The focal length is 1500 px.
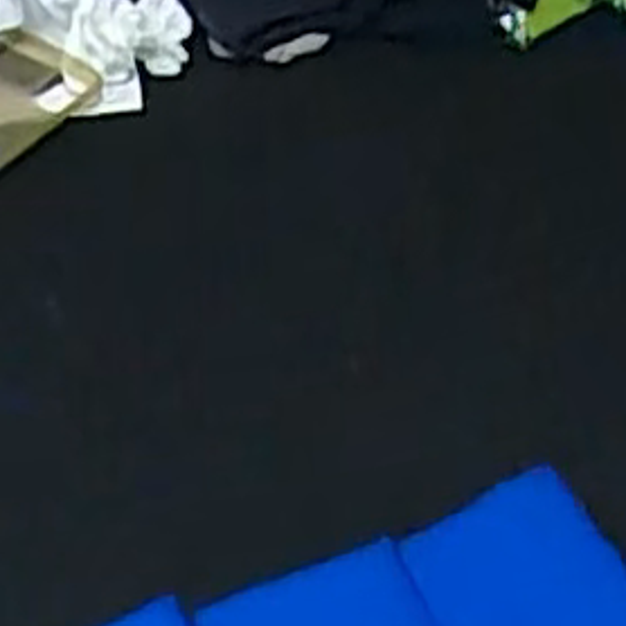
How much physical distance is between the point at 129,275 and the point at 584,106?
1.155 feet

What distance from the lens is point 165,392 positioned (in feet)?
3.570

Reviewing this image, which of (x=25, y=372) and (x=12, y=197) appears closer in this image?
(x=12, y=197)

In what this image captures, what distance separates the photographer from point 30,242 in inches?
37.63

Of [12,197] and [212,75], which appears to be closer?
[12,197]

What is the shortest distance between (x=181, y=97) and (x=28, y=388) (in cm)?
23.4

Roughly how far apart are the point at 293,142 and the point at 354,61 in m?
0.071

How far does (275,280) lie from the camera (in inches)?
40.64

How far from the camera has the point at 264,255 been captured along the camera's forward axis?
1.037m

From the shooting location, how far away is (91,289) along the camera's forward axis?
1.019 m

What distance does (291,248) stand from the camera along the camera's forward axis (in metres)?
1.033

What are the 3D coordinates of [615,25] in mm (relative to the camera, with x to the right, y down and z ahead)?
(214, -204, 1095)

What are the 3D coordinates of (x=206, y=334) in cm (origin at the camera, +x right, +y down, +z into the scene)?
(-7.4, 1.5, 104.2)

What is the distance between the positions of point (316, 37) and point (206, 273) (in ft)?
0.599

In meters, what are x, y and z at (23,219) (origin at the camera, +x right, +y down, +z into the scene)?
(-0.183, -0.059, 0.944)

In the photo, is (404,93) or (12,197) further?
(404,93)

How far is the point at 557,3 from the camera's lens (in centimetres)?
108.3

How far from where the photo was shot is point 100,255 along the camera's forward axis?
101.1 centimetres

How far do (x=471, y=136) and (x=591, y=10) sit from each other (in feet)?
0.393

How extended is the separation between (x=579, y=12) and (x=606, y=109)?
0.073 meters

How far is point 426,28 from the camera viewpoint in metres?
1.070
